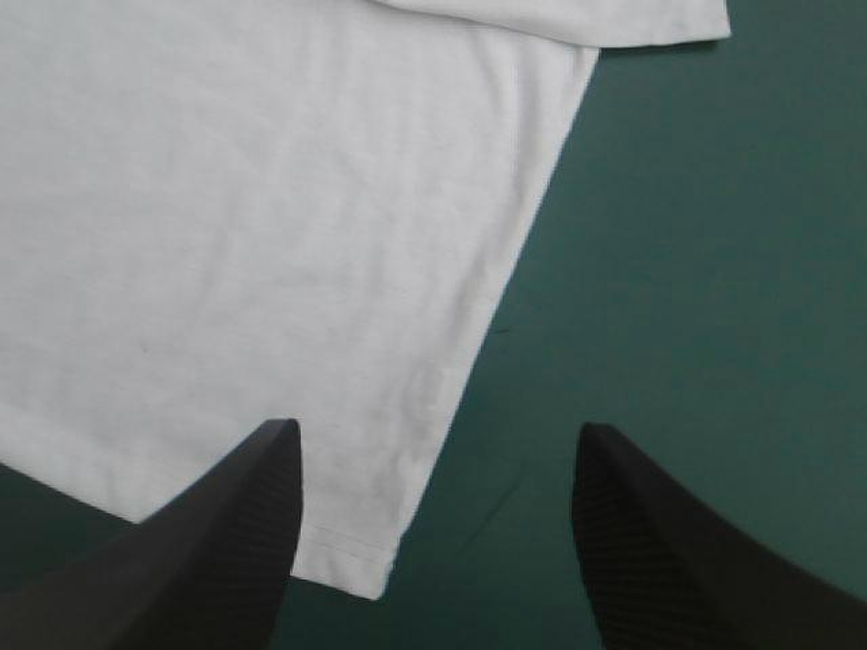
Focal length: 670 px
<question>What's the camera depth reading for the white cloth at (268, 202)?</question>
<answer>28.8 cm</answer>
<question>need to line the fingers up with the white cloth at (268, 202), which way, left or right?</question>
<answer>left</answer>
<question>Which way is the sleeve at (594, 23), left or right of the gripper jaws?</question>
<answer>right</answer>
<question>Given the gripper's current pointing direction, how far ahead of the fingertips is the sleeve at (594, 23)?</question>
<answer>22.5 cm</answer>
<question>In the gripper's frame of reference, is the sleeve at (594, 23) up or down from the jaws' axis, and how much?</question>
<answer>up: 8.0 cm</answer>
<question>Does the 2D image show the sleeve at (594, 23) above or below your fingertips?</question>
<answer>above</answer>
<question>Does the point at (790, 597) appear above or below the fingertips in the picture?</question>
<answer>below</answer>
